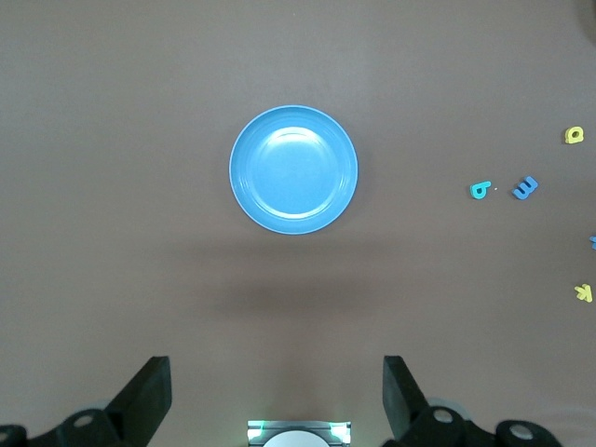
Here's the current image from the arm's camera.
1. I'd like the distance from the camera to the blue plate at (293, 169).
572 millimeters.
2. narrower than 300 millimeters, the blue plate at (293, 169)? Answer yes or no.
Yes.
